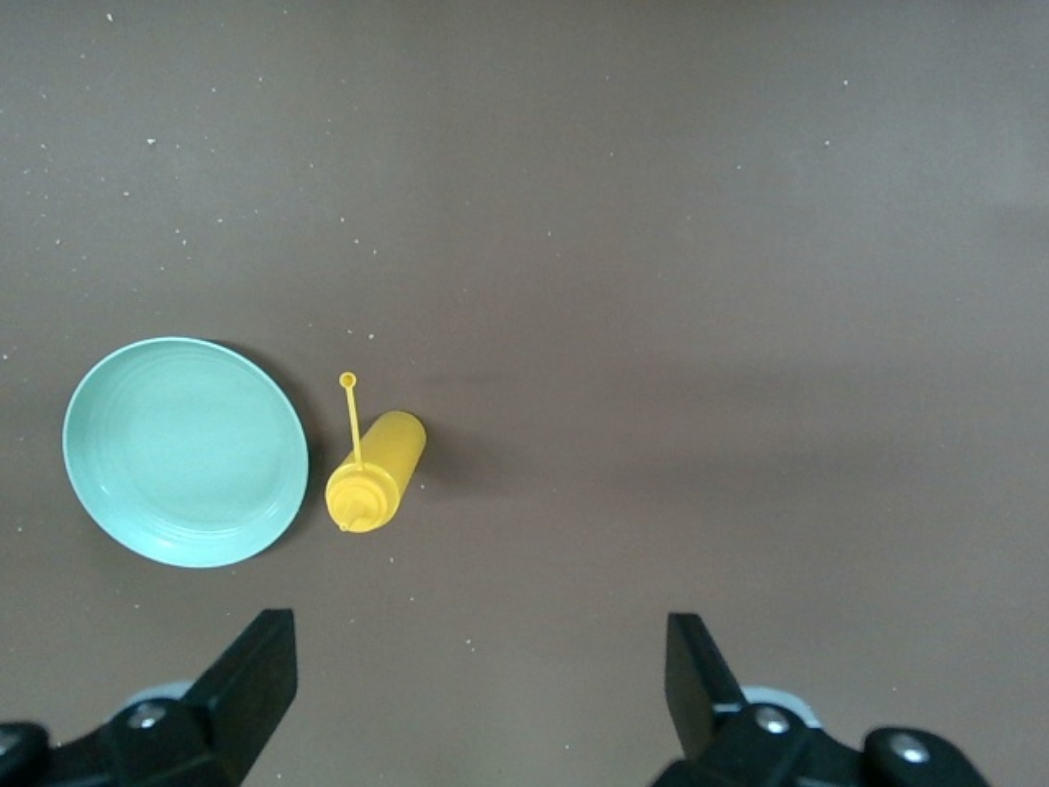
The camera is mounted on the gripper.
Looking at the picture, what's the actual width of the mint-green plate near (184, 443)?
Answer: 19.7 cm
